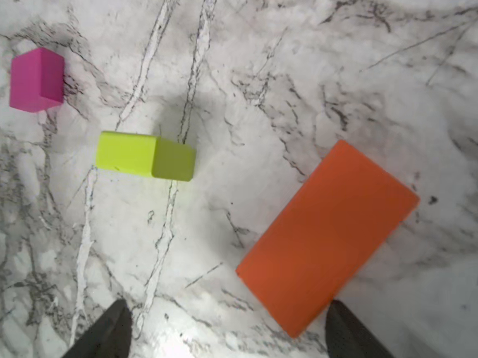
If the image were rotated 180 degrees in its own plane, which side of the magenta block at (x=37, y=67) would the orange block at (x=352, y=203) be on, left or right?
left
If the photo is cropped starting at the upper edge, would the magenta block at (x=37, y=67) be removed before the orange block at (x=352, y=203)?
yes
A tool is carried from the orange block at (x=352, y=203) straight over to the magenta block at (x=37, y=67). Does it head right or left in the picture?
left
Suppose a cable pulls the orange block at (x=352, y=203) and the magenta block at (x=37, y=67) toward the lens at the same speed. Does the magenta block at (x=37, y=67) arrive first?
no
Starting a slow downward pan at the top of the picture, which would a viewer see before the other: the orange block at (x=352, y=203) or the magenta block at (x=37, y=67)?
the magenta block
